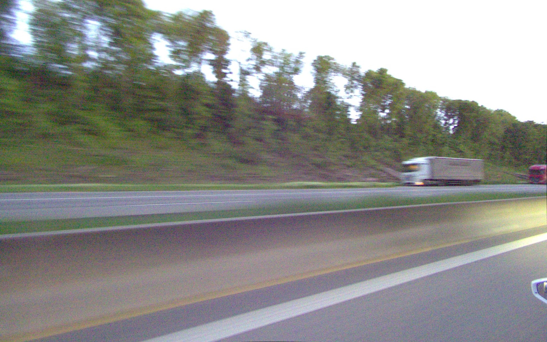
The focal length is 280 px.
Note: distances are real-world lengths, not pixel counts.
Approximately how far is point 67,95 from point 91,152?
17.9 m

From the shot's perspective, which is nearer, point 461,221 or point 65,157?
point 461,221

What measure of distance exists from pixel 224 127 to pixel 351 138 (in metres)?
35.7

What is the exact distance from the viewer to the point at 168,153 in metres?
41.1

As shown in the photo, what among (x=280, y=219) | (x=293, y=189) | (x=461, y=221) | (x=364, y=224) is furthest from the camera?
(x=293, y=189)

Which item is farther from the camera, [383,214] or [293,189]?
[293,189]

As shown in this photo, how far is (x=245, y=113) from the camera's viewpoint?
50.7 metres

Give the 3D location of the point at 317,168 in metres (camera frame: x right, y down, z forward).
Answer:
(7.68, -0.91, 51.84)

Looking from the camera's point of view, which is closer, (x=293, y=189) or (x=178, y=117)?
(x=293, y=189)

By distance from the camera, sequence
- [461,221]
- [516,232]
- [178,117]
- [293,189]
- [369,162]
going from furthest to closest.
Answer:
[369,162]
[178,117]
[293,189]
[516,232]
[461,221]

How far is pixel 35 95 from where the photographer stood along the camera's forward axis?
40.1 metres

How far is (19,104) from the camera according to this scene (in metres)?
34.1

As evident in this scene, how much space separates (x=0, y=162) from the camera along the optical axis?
1120 inches

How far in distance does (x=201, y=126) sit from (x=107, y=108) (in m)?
15.5

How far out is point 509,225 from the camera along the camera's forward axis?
757 centimetres

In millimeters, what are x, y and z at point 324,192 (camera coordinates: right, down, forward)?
(3965, 1480, 22645)

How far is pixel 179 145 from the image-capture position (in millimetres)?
44898

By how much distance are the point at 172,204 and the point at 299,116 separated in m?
63.4

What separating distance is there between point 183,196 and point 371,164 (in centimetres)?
5060

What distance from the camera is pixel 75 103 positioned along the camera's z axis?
131 feet

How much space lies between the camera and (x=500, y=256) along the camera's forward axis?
5211 millimetres

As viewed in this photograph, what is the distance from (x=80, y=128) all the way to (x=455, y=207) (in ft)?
151

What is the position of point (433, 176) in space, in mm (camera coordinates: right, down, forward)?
(22164, 438, 39362)
